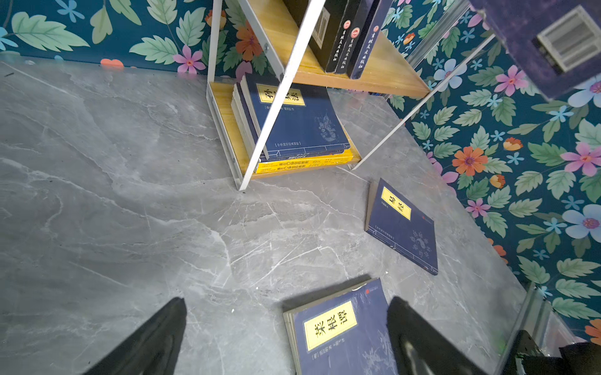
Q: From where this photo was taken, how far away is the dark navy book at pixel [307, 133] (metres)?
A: ~0.355 m
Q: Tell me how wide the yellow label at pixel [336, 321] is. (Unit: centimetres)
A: ~3.4 cm
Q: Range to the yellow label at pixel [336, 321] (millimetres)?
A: ~300 mm
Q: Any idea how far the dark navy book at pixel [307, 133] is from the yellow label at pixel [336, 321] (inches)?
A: ~10.7 in
